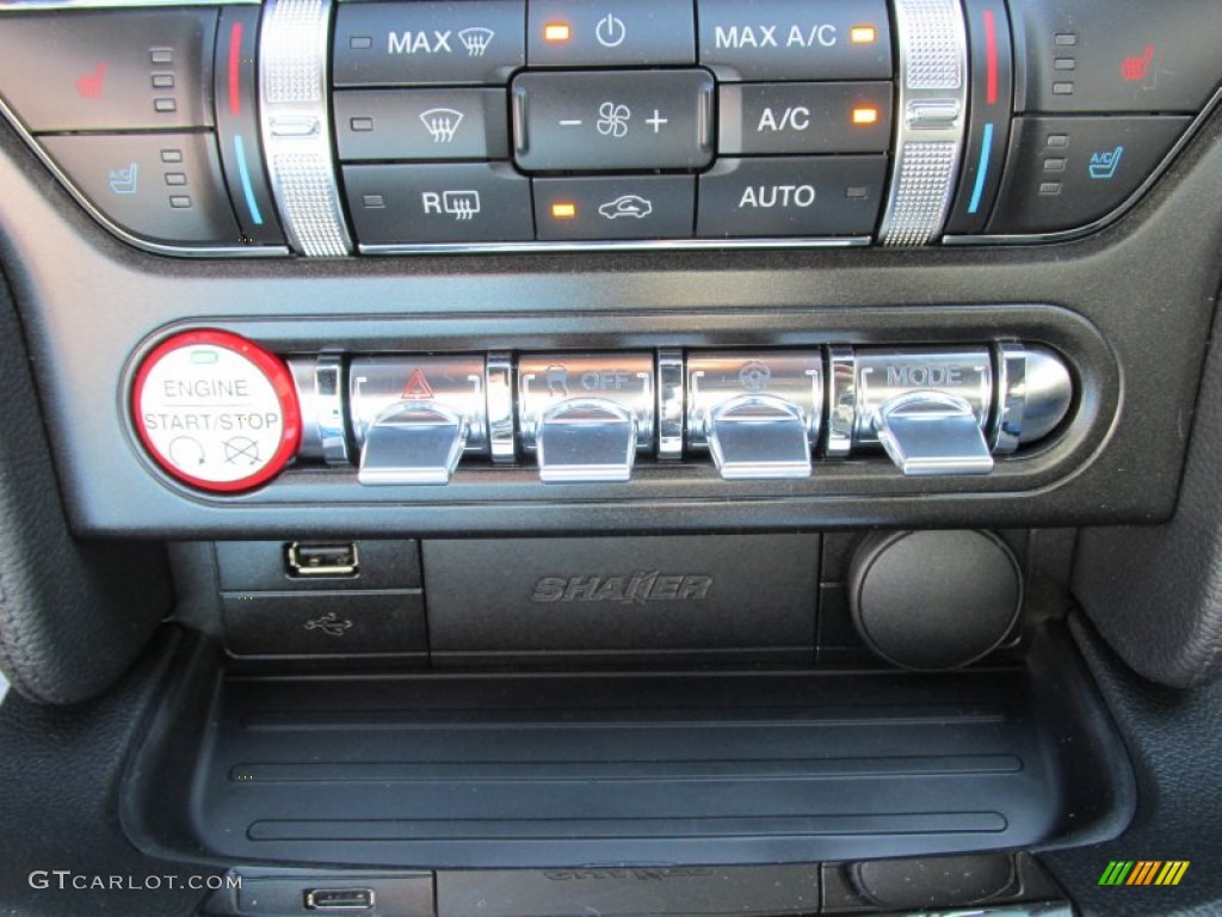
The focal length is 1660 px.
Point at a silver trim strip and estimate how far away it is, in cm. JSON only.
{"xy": [624, 247], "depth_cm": 31.6}
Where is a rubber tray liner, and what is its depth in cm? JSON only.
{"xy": [623, 771], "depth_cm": 36.5}
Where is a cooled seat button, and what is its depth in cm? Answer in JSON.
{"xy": [1077, 168], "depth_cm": 31.0}
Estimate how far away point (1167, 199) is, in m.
0.316
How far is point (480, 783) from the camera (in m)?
0.364
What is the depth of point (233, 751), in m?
0.375
